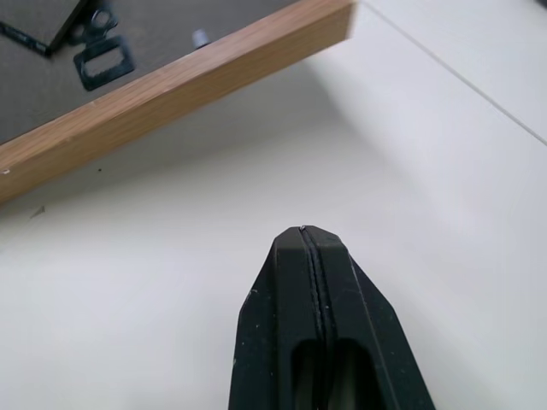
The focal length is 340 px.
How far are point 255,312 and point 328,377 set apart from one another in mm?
18

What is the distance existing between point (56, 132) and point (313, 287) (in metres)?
0.131

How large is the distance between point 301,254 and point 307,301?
1.3 cm

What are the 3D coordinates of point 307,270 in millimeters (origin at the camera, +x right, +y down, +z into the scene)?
(8, 14, 70)

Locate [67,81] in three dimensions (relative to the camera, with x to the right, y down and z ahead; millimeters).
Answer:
(-92, -56, 153)

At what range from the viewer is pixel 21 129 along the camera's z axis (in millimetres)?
150

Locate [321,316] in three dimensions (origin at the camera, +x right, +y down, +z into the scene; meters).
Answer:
(0.010, 0.021, 0.062)

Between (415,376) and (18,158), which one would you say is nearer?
(415,376)

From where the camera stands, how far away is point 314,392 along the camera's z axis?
0.197 ft

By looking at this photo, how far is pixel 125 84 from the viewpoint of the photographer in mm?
141

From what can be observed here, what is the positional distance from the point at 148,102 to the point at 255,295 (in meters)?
0.099

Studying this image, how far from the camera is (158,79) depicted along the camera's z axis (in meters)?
0.135

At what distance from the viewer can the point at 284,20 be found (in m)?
0.129

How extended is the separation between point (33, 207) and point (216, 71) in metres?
0.117

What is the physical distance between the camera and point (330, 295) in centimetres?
6.4

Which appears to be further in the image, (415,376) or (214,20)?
(214,20)

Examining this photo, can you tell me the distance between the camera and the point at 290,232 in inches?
3.36

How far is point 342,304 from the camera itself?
0.205 feet

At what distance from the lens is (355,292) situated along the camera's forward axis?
0.064 meters

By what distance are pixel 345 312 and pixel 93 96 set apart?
0.141m
